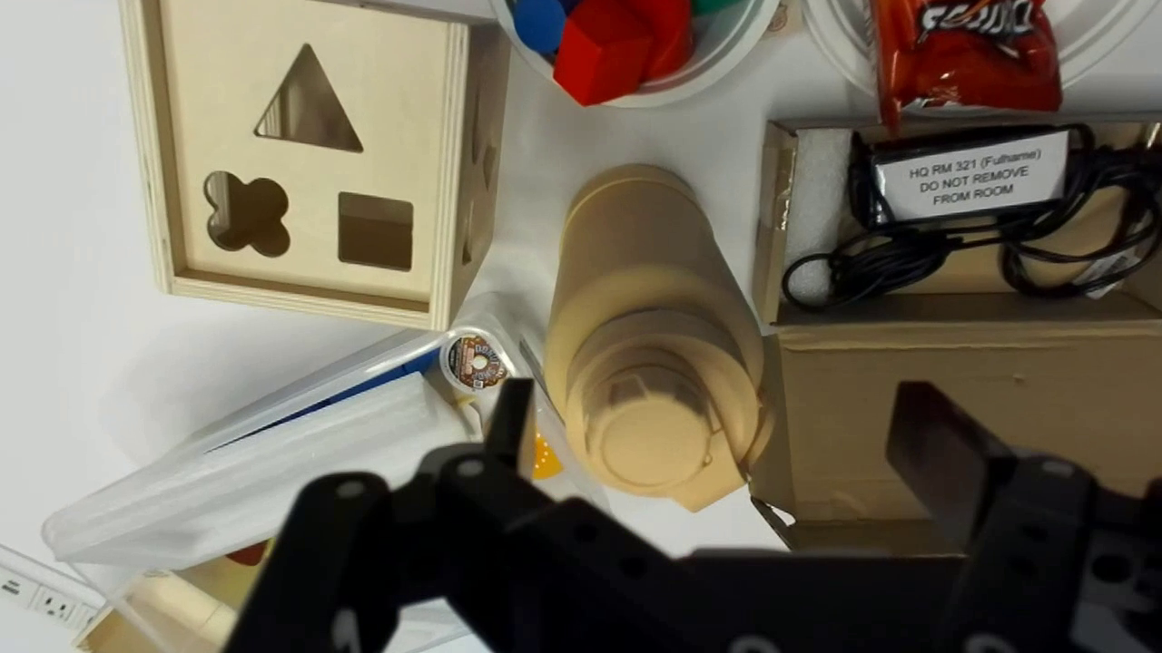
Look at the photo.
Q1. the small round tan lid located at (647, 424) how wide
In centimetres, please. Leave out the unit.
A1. 4.0

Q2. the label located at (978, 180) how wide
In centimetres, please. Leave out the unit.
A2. 4.2

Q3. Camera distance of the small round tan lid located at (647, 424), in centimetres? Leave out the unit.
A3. 21.0

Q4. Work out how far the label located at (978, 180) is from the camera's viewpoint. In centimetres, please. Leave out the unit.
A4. 39.4

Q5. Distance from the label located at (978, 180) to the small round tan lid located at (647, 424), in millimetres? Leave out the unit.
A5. 305

